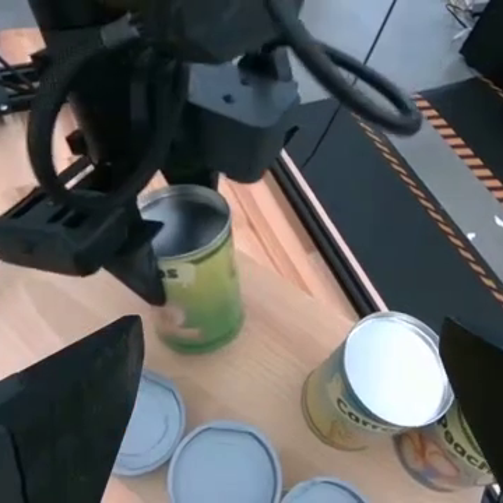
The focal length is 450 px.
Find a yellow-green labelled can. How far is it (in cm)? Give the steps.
Pixel: (199, 319)
Edges: (181, 186), (203, 352)
Span in pixels = sqrt((203 - 181)^2 + (352 - 186)^2) = 167 px
Actual span: about 11.8 cm
Depth = focal length * actual span / span in pixels = 450 * 11.8 / 167 = 31.8 cm
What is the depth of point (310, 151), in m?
1.875
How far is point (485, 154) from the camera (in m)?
2.040
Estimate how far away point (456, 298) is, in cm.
161.7
